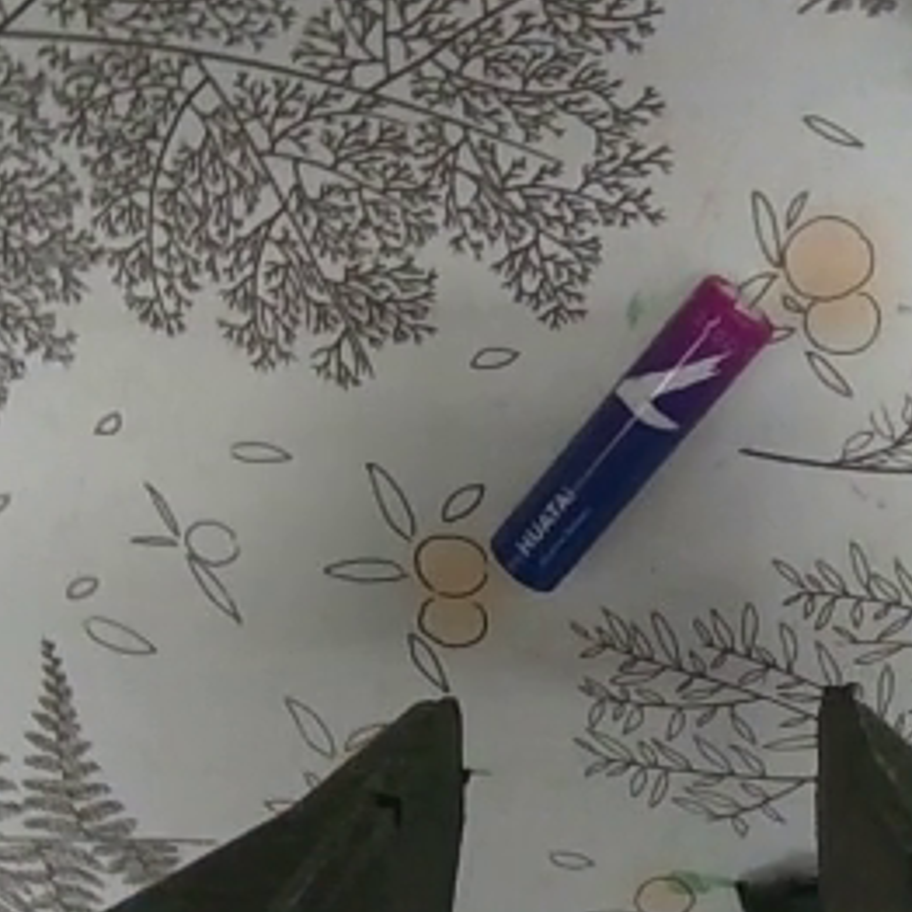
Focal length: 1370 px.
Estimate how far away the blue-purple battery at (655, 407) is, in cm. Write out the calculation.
Physical span ≈ 4.4 cm
Edges: (512, 579), (744, 301)
Span in the image = sqrt((744 - 512)^2 + (579 - 301)^2) = 362 px
Depth = focal length * physical span / span in the image = 1370 * 4.4 / 362 = 16.7 cm
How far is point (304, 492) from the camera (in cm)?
17.3
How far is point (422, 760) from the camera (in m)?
0.12
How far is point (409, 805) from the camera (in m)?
0.11
